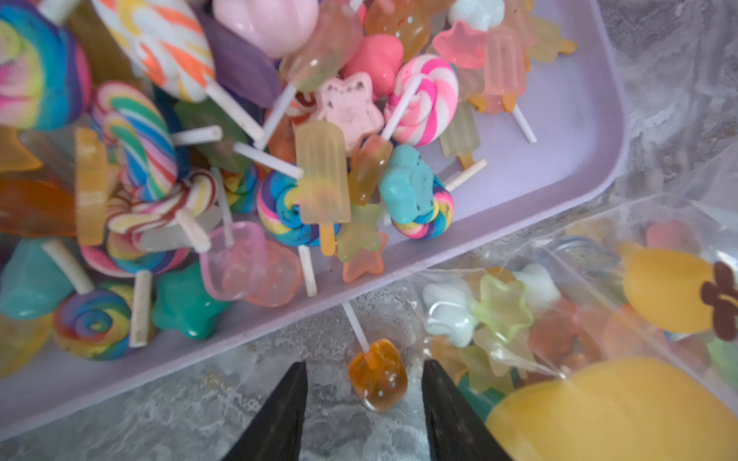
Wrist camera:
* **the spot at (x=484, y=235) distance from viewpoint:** 9.9 centimeters
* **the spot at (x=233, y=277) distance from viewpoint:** 8.0 centimeters
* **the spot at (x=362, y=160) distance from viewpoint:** 7.9 centimeters
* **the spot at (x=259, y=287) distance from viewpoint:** 8.5 centimeters
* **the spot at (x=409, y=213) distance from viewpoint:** 8.4 centimeters
